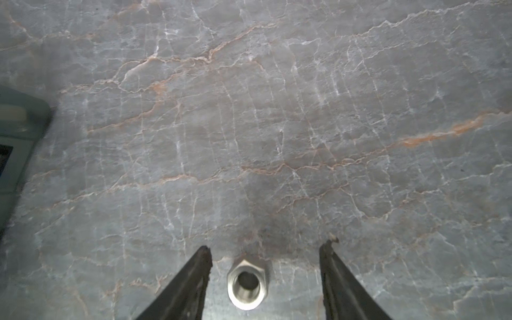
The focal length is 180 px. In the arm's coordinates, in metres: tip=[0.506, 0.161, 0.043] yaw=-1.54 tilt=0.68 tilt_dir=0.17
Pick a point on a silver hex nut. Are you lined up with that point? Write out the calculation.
Silver hex nut: at (247, 284)
Spot straight below the gripper: (266, 243)
Error right in the image ≈ -0.013 m
Error up in the image ≈ -0.024 m
Image right, in the arm's axes = (cos(yaw), sin(yaw)) = (cos(-1.54), sin(-1.54)) = (0.031, -1.000)
Image up, in the arm's axes = (-sin(yaw), cos(yaw)) = (1.000, 0.031)
Move = error right · image right + error up · image up = -0.013 · (0.031, -1.000) + (-0.024) · (1.000, 0.031) = (-0.024, 0.012) m
Goal = tip + move = (0.506, 0.161) + (-0.024, 0.012) = (0.482, 0.173) m
Distance to move = √((-0.024)² + 0.012²) = 0.027 m
Lined up (within 0.02 m)? 0.027 ≥ 0.02, so no
